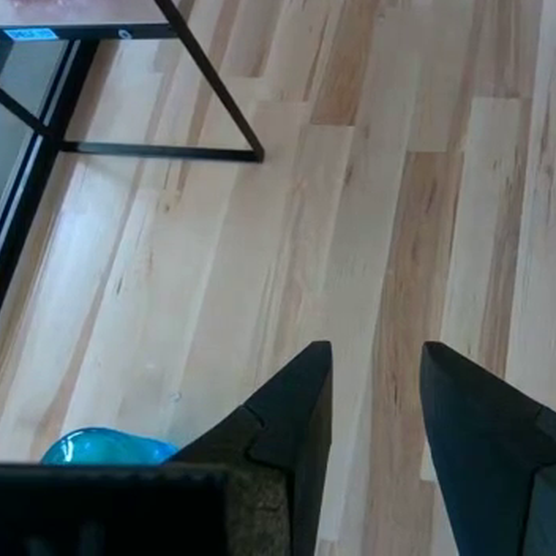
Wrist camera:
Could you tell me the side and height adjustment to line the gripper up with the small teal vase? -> Left: 5.8in; down: 5.2in.
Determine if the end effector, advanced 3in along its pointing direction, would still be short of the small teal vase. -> Yes.
